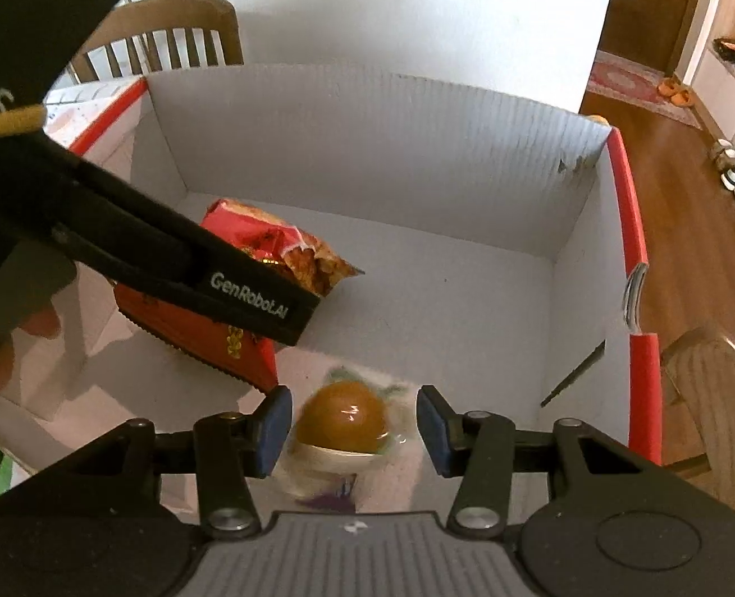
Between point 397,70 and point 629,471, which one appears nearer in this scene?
point 629,471

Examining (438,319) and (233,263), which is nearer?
(233,263)

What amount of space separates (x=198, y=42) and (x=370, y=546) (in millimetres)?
887

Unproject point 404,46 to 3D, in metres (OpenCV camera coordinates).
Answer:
(0.098, -0.640, 0.928)

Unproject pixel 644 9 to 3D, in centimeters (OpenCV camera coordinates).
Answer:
(164.9, -168.4, 161.1)

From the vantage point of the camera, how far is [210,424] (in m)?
0.085

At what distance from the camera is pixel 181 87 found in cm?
21.5

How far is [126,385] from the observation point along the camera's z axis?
214mm

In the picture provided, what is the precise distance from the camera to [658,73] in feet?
6.232

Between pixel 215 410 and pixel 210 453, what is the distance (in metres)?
0.147

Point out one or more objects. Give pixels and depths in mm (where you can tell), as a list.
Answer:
- box (387,146): 221 mm
- clear wrapper (345,418)

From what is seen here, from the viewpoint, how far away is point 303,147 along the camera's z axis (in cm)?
23.6

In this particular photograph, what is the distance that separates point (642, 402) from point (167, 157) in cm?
30.4

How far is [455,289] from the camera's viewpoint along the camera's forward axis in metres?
0.244

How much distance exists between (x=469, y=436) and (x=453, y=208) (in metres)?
0.175

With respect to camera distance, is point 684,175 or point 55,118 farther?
point 684,175

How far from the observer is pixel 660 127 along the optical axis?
1625 millimetres

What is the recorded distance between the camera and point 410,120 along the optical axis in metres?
0.204
